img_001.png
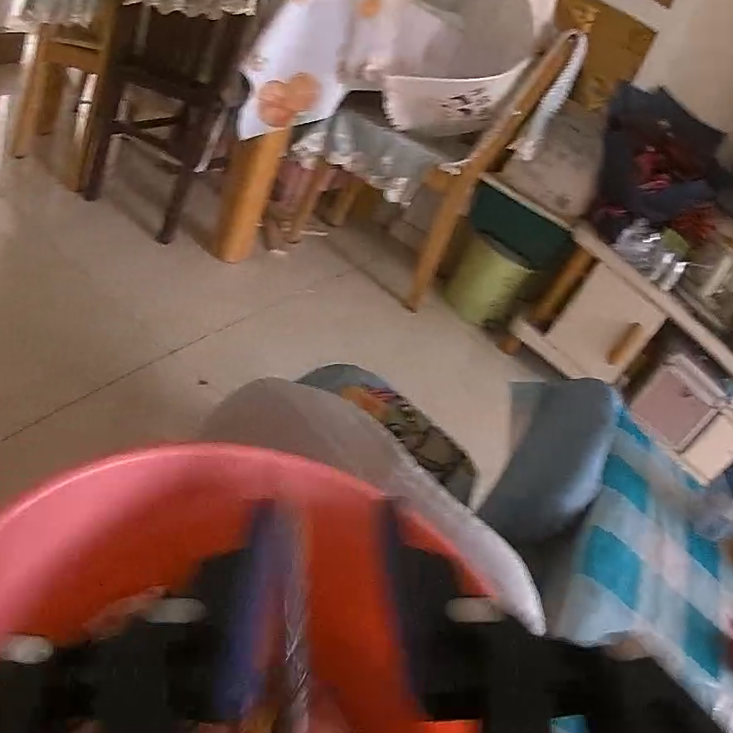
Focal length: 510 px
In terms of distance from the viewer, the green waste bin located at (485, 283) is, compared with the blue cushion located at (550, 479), farther.
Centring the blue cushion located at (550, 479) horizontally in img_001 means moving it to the left.
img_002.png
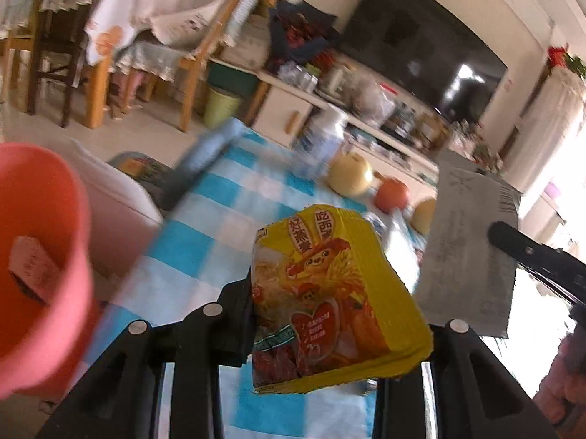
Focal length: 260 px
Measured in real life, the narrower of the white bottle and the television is the white bottle.
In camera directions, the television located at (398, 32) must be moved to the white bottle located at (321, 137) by 60 cm to the left, 96 cm down and 90 cm back.
